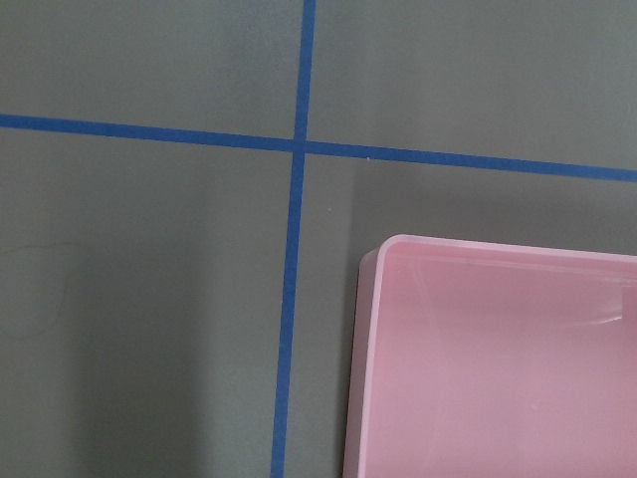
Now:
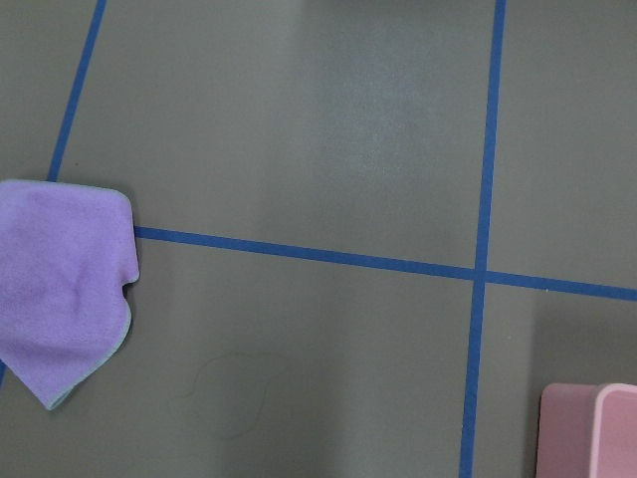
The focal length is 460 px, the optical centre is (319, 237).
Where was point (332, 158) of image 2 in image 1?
[129, 17]
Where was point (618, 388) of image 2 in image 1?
[402, 240]
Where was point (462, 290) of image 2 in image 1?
[280, 162]
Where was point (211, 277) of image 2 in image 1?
out of view
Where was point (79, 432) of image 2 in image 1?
out of view
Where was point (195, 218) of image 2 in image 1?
out of view
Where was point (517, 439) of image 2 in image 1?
[336, 309]
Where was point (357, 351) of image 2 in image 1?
[169, 234]
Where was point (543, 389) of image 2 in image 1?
[362, 258]
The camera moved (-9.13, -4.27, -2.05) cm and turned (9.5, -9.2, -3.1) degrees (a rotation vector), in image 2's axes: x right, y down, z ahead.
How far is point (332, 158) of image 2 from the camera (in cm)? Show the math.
Same point in image 1: (129, 17)
Lens distortion: small
With the camera's turn undone = (129, 17) rotated by (-9.5, 9.2, 3.1) degrees = (228, 106)
Disparity in x = 228 - 332 = -104 px
Pixels from centre = 228 - 319 = -91 px
Depth = (focal length × move right - pixels from centre × move ahead) / disparity = (460 × (-9.13) - (-91) × (-2.05)) / (-104) = (-4199.8 - 186.55) / (-104) = -4386.35 / (-104) = 42.2 cm
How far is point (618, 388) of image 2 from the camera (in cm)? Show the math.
Same point in image 1: (402, 240)
Lens distortion: small
With the camera's turn undone = (402, 240) rotated by (-9.5, 9.2, 3.1) degrees = (481, 326)
Disparity in x = 481 - 618 = -137 px
Pixels from centre = 481 - 319 = 162 px
Depth = (focal length × move right - pixels from centre × move ahead) / disparity = (460 × (-9.13) - 162 × (-2.05)) / (-137) = (-4199.8 - (-332.1)) / (-137) = -3867.7 / (-137) = 28.2 cm
